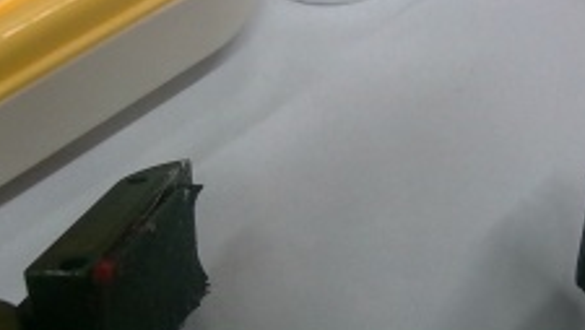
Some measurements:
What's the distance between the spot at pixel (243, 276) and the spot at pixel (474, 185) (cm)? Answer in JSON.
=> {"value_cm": 5.0}
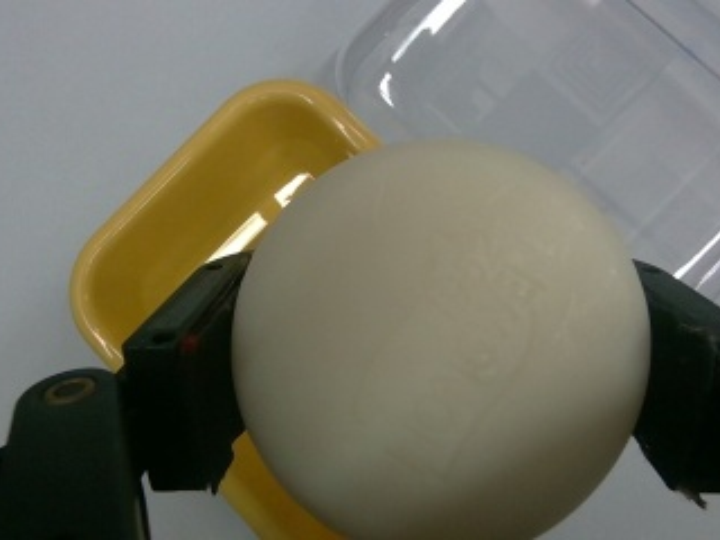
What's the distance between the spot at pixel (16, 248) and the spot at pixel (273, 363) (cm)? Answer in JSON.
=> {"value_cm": 15.4}
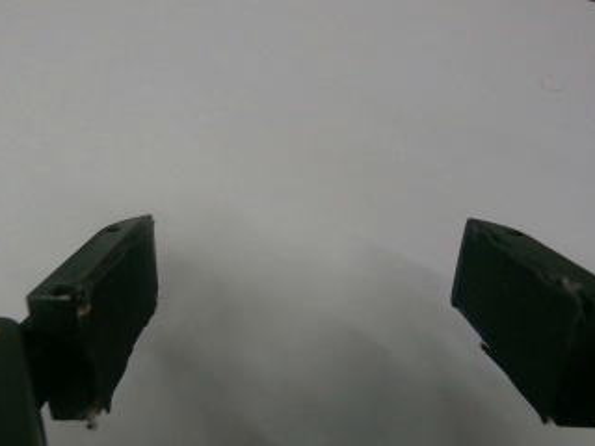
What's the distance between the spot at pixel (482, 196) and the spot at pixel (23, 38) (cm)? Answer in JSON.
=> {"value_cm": 23.1}
